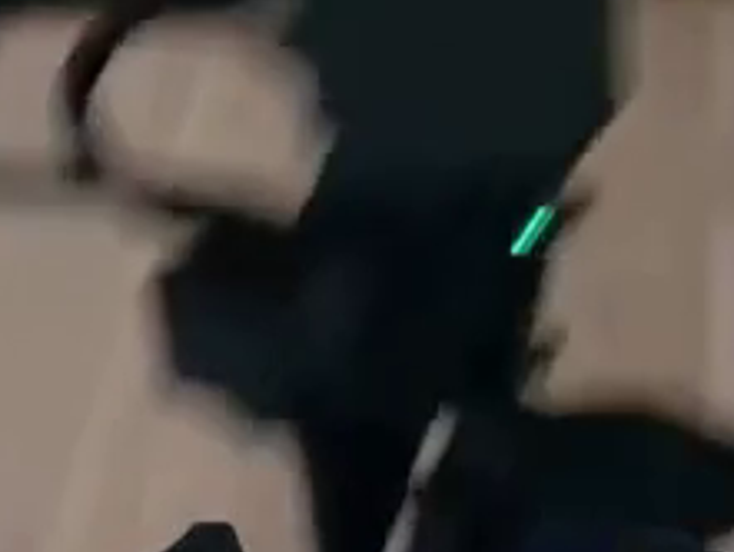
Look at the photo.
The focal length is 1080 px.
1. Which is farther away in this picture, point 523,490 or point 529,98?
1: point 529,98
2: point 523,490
2
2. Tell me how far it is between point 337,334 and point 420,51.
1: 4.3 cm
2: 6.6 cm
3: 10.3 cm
2
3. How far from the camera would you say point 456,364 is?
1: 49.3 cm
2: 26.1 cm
2
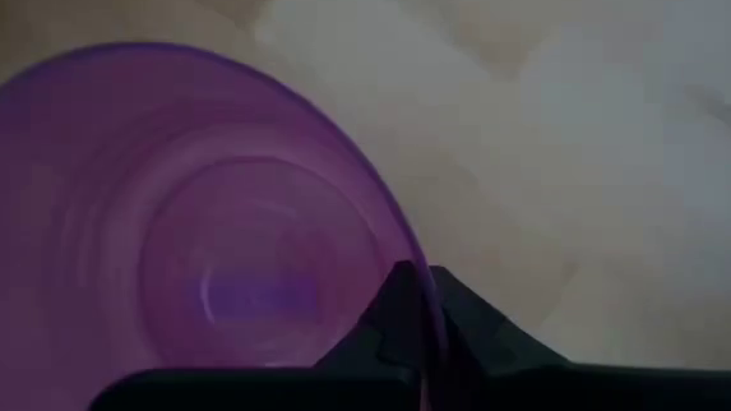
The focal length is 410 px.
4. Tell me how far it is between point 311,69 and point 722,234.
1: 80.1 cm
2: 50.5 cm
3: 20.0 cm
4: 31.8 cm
3
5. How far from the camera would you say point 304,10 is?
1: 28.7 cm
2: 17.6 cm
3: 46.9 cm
2
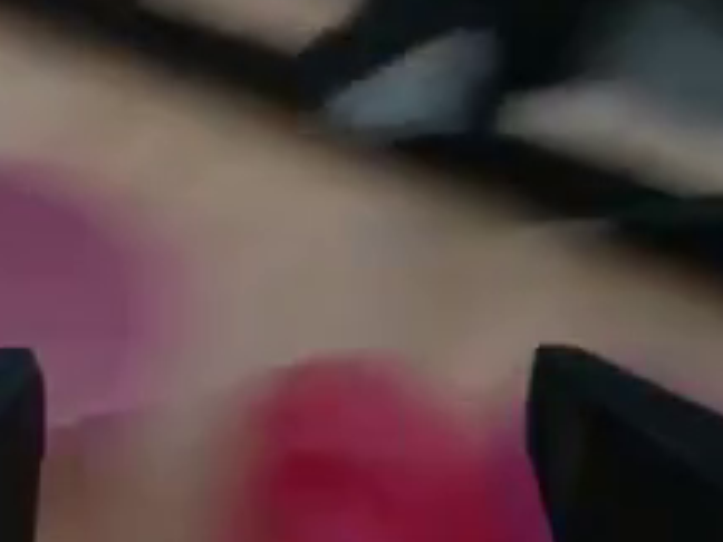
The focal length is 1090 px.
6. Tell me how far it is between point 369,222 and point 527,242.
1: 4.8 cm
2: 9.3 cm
2
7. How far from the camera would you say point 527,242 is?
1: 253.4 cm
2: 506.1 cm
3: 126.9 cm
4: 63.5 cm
4
